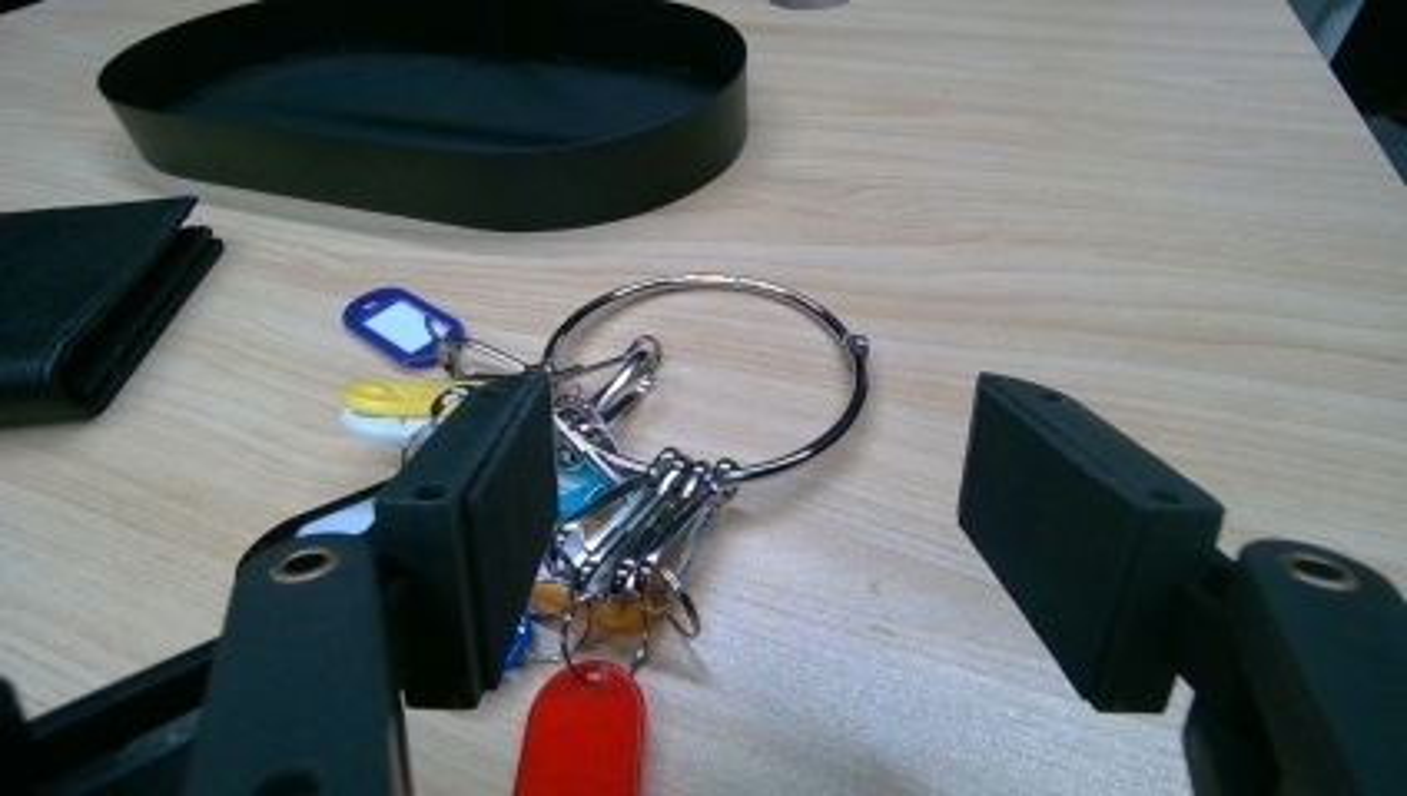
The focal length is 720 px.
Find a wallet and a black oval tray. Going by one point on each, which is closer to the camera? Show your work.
Wallet: at (104, 263), depth ~ 22.0 cm
Black oval tray: at (499, 114), depth ~ 32.3 cm
Depths: 22.0 < 32.3
Closer to the camera: wallet
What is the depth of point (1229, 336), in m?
0.195
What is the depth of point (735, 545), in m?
0.156
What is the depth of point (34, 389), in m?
0.188
